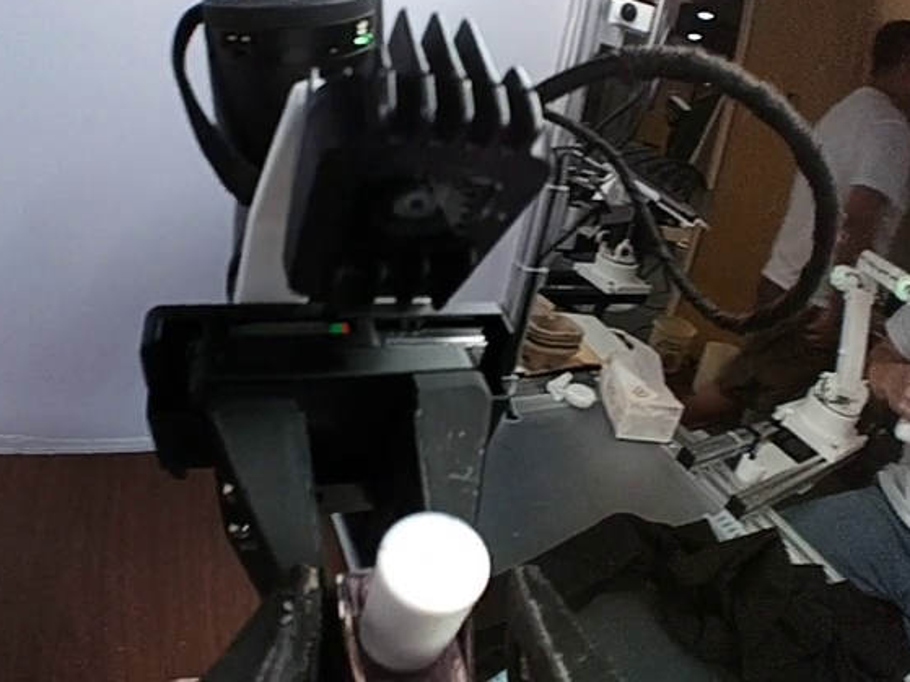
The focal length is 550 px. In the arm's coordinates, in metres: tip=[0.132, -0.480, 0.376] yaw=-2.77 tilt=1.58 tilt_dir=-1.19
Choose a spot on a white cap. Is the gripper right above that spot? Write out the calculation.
White cap: pixel (428, 583)
Spot straight below the gripper: below the picture
Gap right in the picture ~ -0.002 m
Gap up in the picture ~ -0.020 m, after correcting for the viewing angle (in raw pixels, the point is above the landing spot)
Picture right, in the arm's axes = (cos(yaw), sin(yaw)) = (cos(-2.77), sin(-2.77)) = (-0.932, -0.363)
Picture up, in the arm's axes = (-sin(yaw), cos(yaw)) = (0.363, -0.932)
Move = gap right * picture right + gap up * picture up = -0.002 * (-0.932, -0.363) + (-0.020) * (0.363, -0.932) = (-0.005, 0.019) m
Target = tip + move = (0.132, -0.480) + (-0.005, 0.019) = (0.127, -0.461) m
Length of the move = sqrt((-0.005)**2 + 0.019**2) = 0.01965 m
Lined up (within 0.02 m)? 0.01965 < 0.02, so yes
